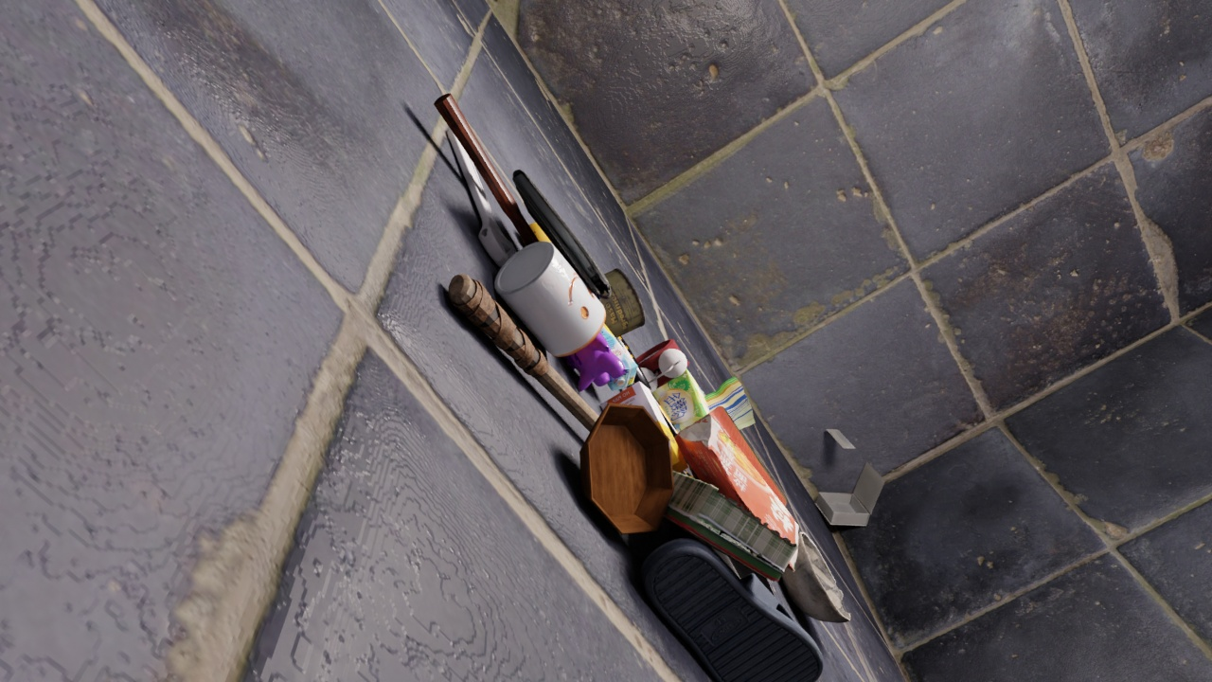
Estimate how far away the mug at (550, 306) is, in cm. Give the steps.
Endpoints: (514, 253), (589, 343)
True size ≈ 13.0 cm
Size in pixels = sqrt((589 - 514)^2 + (343 - 253)^2) = 117 px
Focal length ≈ 870 px
Depth = focal length * true size / size in pixels = 870 * 13.0 / 117 = 96.7 cm
